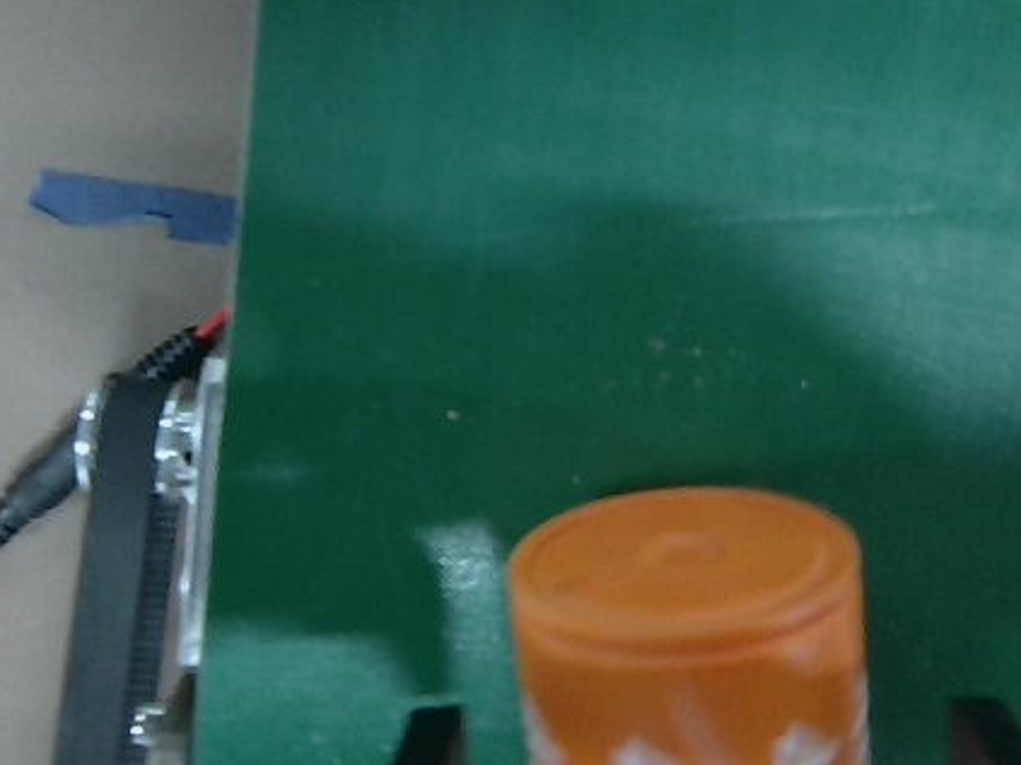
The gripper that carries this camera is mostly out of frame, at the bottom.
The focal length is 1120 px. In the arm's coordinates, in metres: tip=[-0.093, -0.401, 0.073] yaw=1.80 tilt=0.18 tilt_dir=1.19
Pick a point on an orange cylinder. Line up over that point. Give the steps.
Orange cylinder: pixel (686, 621)
Where the gripper would land: (701, 755)
Offset right in the image ≈ -0.006 m
Offset up in the image ≈ 0.029 m
Image right, in the arm's axes = (cos(yaw), sin(yaw)) = (cos(1.80), sin(1.80)) = (-0.227, 0.974)
Image up, in the arm's axes = (-sin(yaw), cos(yaw)) = (-0.974, -0.227)
Move = offset right × image right + offset up × image up = -0.006 × (-0.227, 0.974) + 0.029 × (-0.974, -0.227) = (-0.027, -0.012) m
Target = tip + move = (-0.093, -0.401) + (-0.027, -0.012) = (-0.120, -0.413) m
Distance to move = √((-0.027)² + (-0.012)²) = 0.030 m
Already lined up (within 0.02 m)? 0.030 ≥ 0.02, so no
